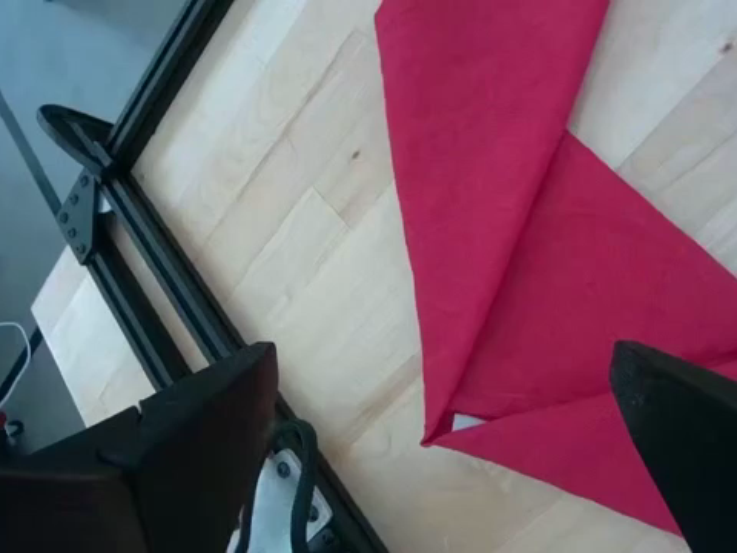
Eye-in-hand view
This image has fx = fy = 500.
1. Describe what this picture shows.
A folded red cloth lies on a light wooden tabletop beside a black metal frame, with the dark fingers of a gripper at the edges of the view.
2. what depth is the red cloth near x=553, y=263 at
Depth: 24.0 centimetres.
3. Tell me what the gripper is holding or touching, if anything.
The gripper doesn't appear to be holding anything, though one finger is over part of the red cloth.
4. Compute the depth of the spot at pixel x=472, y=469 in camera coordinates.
Roughly 26.4 centimetres from the viewpoint.
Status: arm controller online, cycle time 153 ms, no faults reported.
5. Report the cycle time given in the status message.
The cycle time is 153 ms.
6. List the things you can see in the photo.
Red cloth, wooden tabletop, black metal rails, black gripper fingers, cables
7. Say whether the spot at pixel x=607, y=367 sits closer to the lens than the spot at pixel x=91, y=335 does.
Yes
